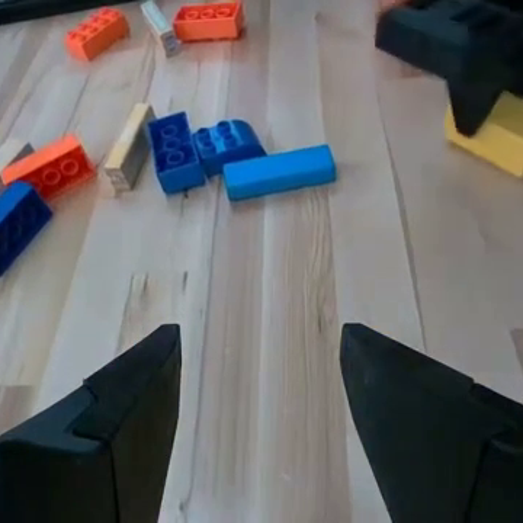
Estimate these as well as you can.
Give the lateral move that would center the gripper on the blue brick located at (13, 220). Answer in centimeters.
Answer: Probably 15.7 cm to the left.
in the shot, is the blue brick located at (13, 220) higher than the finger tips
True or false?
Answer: True.
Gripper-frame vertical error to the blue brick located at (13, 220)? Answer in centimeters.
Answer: In the gripper frame, the vertical correction needed to align with the blue brick located at (13, 220) is 2.9 cm down.
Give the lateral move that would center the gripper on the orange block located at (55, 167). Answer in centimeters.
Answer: Probably 13.5 cm to the left.
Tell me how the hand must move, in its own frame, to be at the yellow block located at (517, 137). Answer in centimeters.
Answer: Move the gripper 17.2 cm to the right, 3.3 cm up and 19.6 cm forward.
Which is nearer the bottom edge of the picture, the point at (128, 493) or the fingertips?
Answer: The point at (128, 493) is nearer the bottom of the picture than the fingertips.
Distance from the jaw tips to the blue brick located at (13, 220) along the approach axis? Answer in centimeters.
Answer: About 23.2 cm.
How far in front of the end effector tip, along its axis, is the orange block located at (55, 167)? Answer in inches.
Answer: Close to 10.7 in.
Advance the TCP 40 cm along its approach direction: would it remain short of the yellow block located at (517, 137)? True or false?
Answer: false
